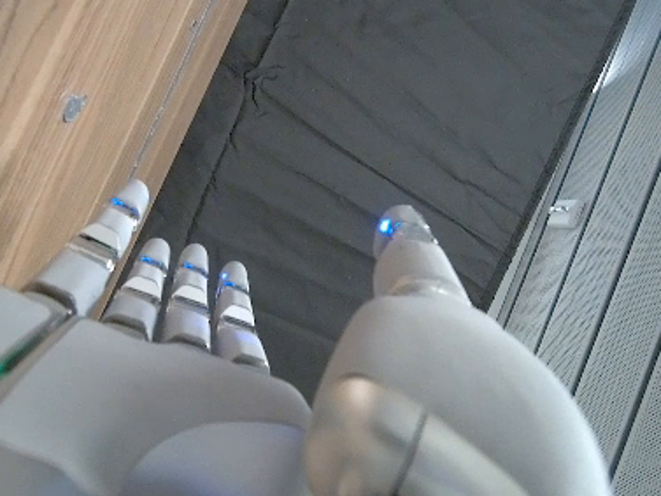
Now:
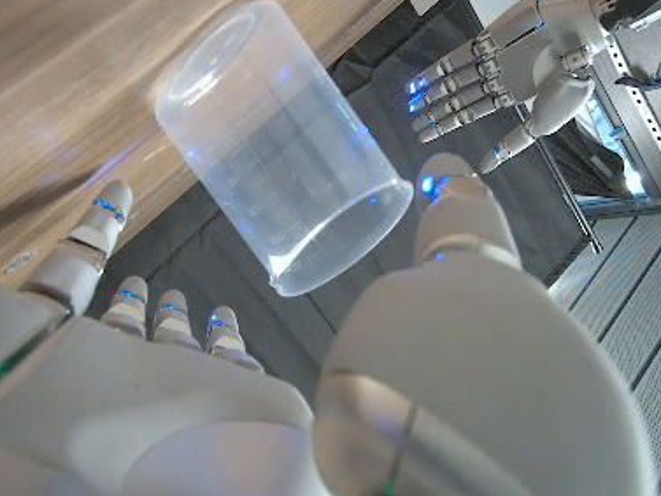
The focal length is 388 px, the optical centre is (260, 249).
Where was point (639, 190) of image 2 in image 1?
out of view
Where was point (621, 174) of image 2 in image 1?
out of view
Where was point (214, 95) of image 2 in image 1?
out of view
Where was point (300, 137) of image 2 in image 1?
out of view
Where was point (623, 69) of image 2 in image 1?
out of view
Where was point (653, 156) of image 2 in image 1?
out of view
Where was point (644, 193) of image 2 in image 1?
out of view
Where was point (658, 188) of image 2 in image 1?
out of view
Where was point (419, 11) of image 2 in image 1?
out of view
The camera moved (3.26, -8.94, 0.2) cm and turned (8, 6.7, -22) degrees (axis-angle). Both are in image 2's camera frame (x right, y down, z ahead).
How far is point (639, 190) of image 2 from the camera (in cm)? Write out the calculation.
Match in image 1: out of view, so can't triangulate
Estimated depth ≈ 188.5 cm
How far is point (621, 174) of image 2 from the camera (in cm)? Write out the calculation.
Match in image 1: out of view, so can't triangulate
Estimated depth ≈ 189.4 cm
